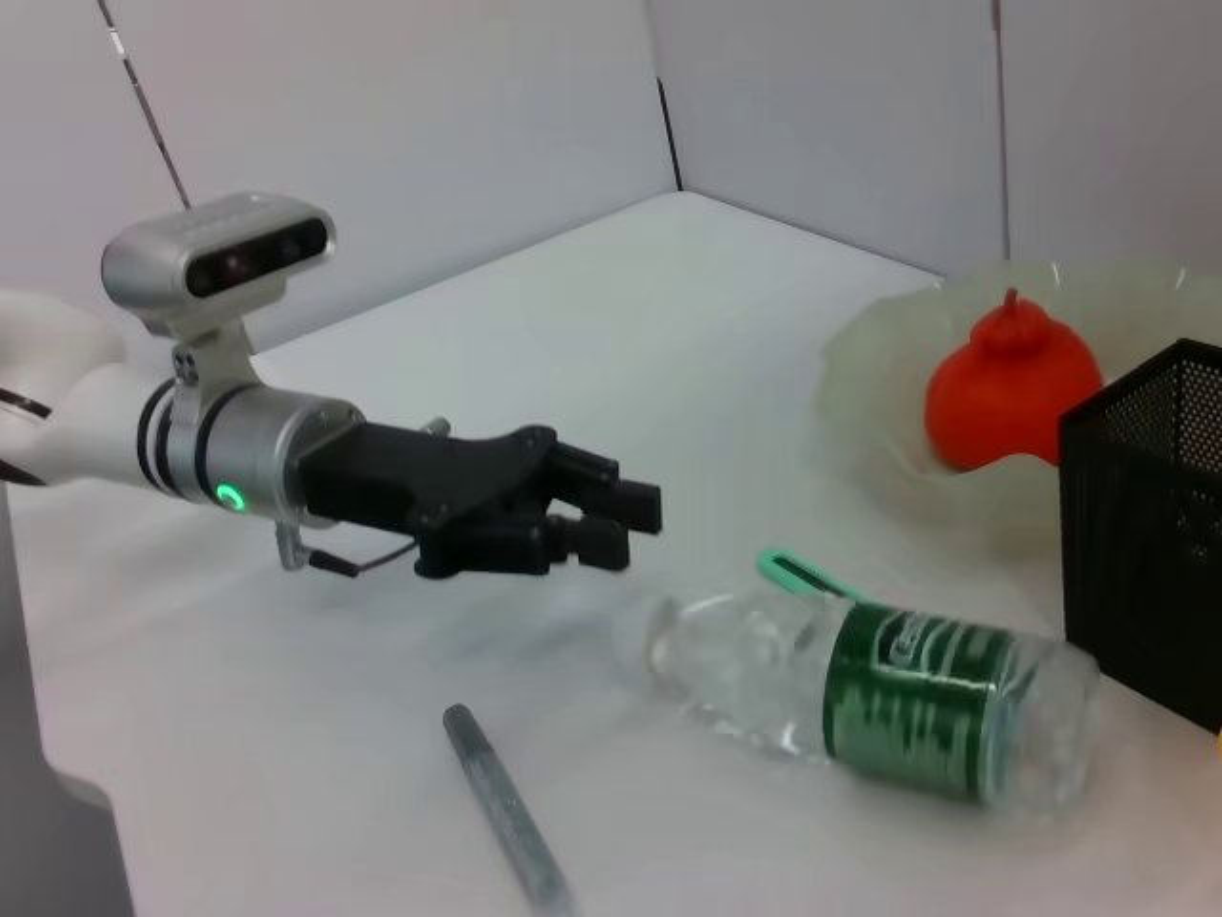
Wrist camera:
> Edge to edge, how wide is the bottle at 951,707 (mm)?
59
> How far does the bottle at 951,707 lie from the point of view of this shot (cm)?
38.6
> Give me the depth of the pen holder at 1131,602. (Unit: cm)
41.7
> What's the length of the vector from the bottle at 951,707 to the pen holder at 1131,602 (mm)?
85
